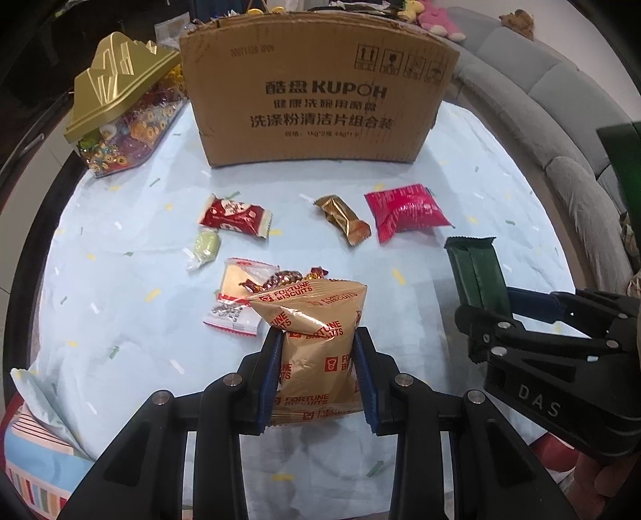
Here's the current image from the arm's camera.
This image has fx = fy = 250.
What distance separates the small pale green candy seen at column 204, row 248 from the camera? 187 millimetres
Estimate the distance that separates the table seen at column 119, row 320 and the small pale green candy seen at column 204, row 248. 104 millimetres
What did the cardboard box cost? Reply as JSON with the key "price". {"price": "can't tell from the photo"}
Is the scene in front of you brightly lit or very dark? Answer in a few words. Brightly lit
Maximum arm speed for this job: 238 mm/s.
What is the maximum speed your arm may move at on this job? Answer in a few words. 238 mm/s
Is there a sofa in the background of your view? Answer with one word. Yes
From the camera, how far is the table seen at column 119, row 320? 160 millimetres
